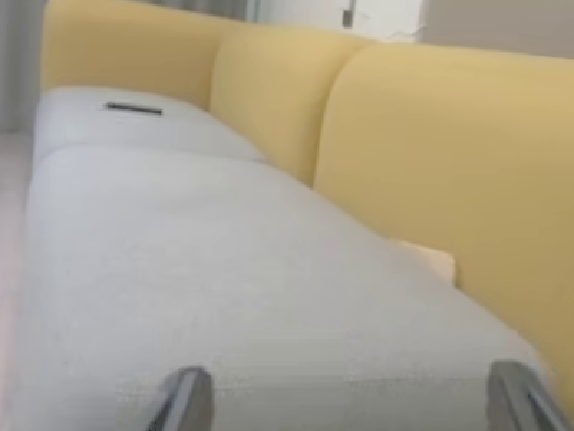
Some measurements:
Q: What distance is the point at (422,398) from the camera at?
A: about 26.9 in
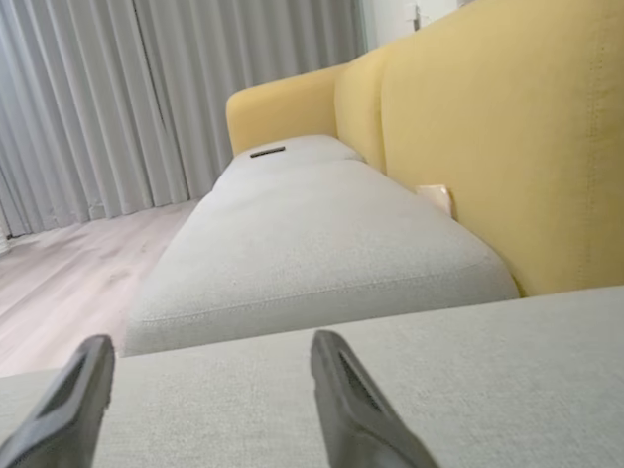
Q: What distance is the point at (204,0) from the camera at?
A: about 138.5 in
